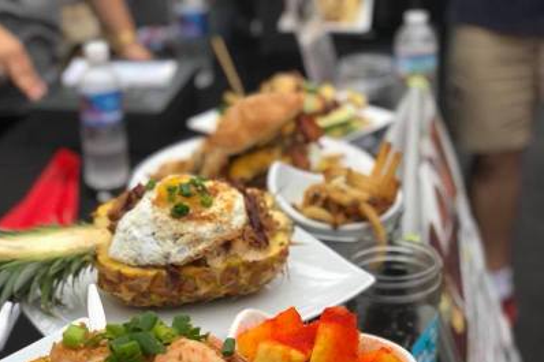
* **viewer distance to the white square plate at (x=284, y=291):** 1036mm
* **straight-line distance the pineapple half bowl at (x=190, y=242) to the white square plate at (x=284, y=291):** 97mm
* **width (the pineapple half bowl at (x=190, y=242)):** 101mm
